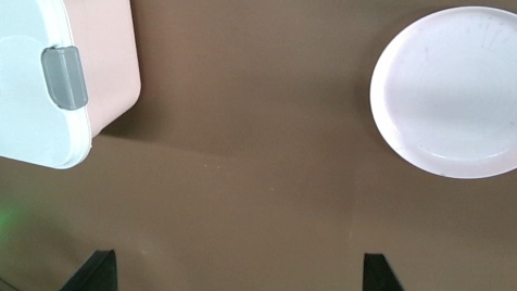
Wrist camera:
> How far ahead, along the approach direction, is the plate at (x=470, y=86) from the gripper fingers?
Depth-wise, along the approach, the plate at (x=470, y=86) lies in front of the fingers by 27.0 cm.
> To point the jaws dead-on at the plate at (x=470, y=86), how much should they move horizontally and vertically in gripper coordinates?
The in-plane displacement from the gripper axis to the plate at (x=470, y=86) amounts to 21.6 cm right and 5.3 cm up.
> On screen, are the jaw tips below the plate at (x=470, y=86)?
Yes.
